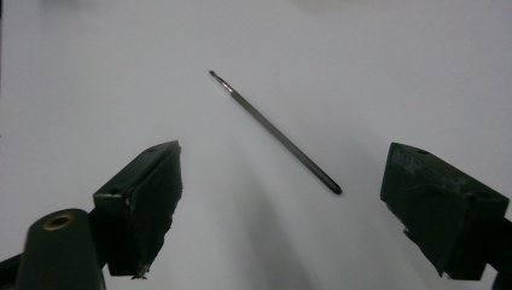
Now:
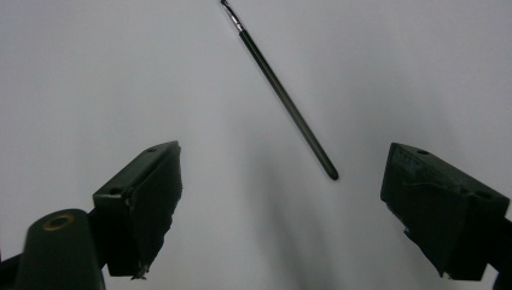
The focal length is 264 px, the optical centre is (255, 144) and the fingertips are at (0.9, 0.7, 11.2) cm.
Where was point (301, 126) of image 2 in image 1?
[296, 153]
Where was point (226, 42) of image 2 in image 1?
[218, 100]
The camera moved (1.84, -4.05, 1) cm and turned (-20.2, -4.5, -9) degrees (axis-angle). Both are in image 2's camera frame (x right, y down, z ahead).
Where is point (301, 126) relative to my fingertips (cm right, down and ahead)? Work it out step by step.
Match in image 1: (296, 153)
Lens distortion: small
With the camera's turn undone = (296, 153) rotated by (20.2, 4.5, 9) degrees = (326, 65)
Shift in y = 65 − 126 = -61 px
Pixels from centre = 65 − 144 = -79 px
Depth = (focal length × move down − pixels from centre × move ahead) / shift = (264 × (-4.05) − (-79) × 1) / (-61) = (-1069.2 − (-79)) / (-61) = -990.2 / (-61) = 16.2 cm
Right of the camera = (x − centre x) × depth / focal length = (301 − 255) × 16.2 / 264 = 2.8 cm
Down from the camera = (y − centre y) × depth / focal length = (126 − 144) × 16.2 / 264 = -1.1 cm
From the fingertips = (right, down, depth) − fingertips = (2.8, -1.1, 16.2) − (0.9, 0.7, 11.2) = (1.9, -1.8, 5.0) cm
Would closing now pinch that exact spot? no
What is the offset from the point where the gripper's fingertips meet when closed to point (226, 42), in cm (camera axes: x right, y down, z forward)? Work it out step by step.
Match in image 1: (218, 100)
Lens distortion: small
With the camera's turn undone = (218, 100) rotated by (20.2, 4.5, 9) degrees = (252, -10)
Shift in y = -10 − 42 = -52 px
Pixels from centre = -10 − 144 = -154 px
Depth = (focal length × move down − pixels from centre × move ahead) / shift = (264 × (-4.05) − (-154) × 1) / (-52) = (-1069.2 − (-154)) / (-52) = -915.2 / (-52) = 17.6 cm
Right of the camera = (x − centre x) × depth / focal length = (226 − 255) × 17.6 / 264 = -1.9 cm
Down from the camera = (y − centre y) × depth / focal length = (42 − 144) × 17.6 / 264 = -6.8 cm
From the fingertips = (right, down, depth) − fingertips = (-1.9, -6.8, 17.6) − (0.9, 0.7, 11.2) = (-2.8, -7.5, 6.4) cm
Would closing now pinch that exact spot? no
